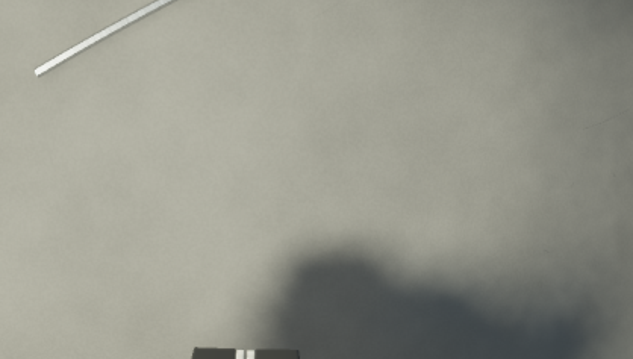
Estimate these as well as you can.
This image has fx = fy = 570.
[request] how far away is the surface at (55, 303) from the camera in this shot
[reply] about 14.8cm
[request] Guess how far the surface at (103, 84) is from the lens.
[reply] about 14.2cm
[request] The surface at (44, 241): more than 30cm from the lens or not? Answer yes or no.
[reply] no
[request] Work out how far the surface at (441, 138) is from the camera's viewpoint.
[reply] about 16.7cm
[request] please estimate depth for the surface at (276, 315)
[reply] about 16.4cm
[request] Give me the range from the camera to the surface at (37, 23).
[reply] about 13.4cm
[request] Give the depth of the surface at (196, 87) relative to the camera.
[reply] about 14.8cm
